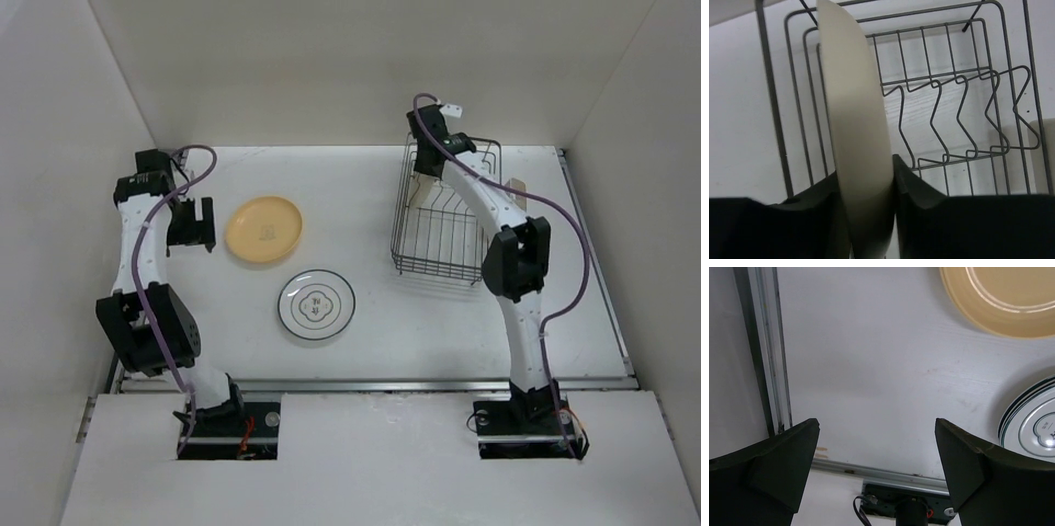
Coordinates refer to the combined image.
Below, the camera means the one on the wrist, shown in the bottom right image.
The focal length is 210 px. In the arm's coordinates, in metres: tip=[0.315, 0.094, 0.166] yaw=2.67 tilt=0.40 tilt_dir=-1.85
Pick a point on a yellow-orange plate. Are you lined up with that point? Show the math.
Yellow-orange plate: pixel (1001, 299)
Going straight down, the gripper lands at: (888, 357)
Error right in the image ~ 0.124 m
Error up in the image ~ 0.071 m
Image right, in the arm's axes = (cos(yaw), sin(yaw)) = (cos(2.67), sin(2.67)) = (-0.891, 0.454)
Image up, in the arm's axes = (-sin(yaw), cos(yaw)) = (-0.454, -0.891)
Move = error right * image right + error up * image up = 0.124 * (-0.891, 0.454) + 0.071 * (-0.454, -0.891) = (-0.143, -0.007) m
Goal = tip + move = (0.315, 0.094) + (-0.143, -0.007) = (0.172, 0.087) m
Length of the move = sqrt((-0.143)**2 + (-0.007)**2) = 0.143 m
Lined up (within 0.02 m)? 0.143 >= 0.02, so no
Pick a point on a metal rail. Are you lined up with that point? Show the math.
Metal rail: pixel (769, 348)
Going straight down, the gripper lands at: (888, 357)
Error right in the image ~ -0.191 m
Error up in the image ~ 0.000 m
Image right, in the arm's axes = (cos(yaw), sin(yaw)) = (cos(2.67), sin(2.67)) = (-0.891, 0.454)
Image up, in the arm's axes = (-sin(yaw), cos(yaw)) = (-0.454, -0.891)
Move = error right * image right + error up * image up = -0.191 * (-0.891, 0.454) + 0.000 * (-0.454, -0.891) = (0.170, -0.087) m
Goal = tip + move = (0.315, 0.094) + (0.170, -0.087) = (0.485, 0.007) m
Length of the move = sqrt(0.170**2 + (-0.087)**2) = 0.191 m
Lined up (within 0.02 m)? 0.191 >= 0.02, so no
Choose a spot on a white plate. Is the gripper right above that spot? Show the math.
White plate: pixel (1033, 423)
Going straight down, the gripper lands at: (888, 357)
Error right in the image ~ 0.210 m
Error up in the image ~ -0.091 m
Image right, in the arm's axes = (cos(yaw), sin(yaw)) = (cos(2.67), sin(2.67)) = (-0.891, 0.454)
Image up, in the arm's axes = (-sin(yaw), cos(yaw)) = (-0.454, -0.891)
Move = error right * image right + error up * image up = 0.210 * (-0.891, 0.454) + (-0.091) * (-0.454, -0.891) = (-0.146, 0.176) m
Goal = tip + move = (0.315, 0.094) + (-0.146, 0.176) = (0.169, 0.270) m
Length of the move = sqrt((-0.146)**2 + 0.176**2) = 0.229 m
Lined up (within 0.02 m)? 0.229 >= 0.02, so no
